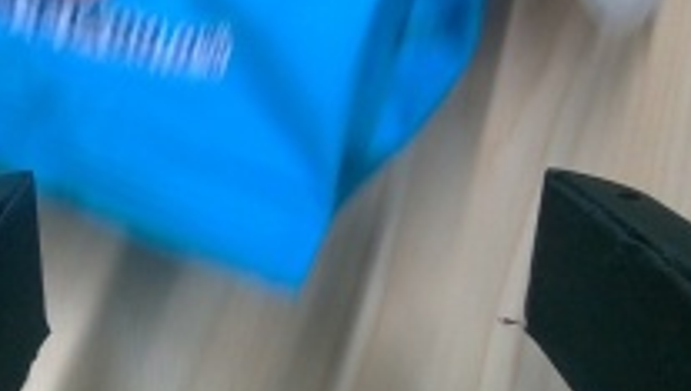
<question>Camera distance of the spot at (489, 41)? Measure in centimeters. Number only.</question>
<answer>16.1</answer>
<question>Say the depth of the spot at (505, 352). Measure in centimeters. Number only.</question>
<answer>13.2</answer>
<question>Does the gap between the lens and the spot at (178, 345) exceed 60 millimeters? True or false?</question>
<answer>true</answer>
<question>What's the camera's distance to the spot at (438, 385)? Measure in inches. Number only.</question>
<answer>5.0</answer>
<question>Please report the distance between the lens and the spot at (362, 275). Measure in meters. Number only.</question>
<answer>0.132</answer>
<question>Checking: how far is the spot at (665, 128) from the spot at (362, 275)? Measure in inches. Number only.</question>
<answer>2.9</answer>
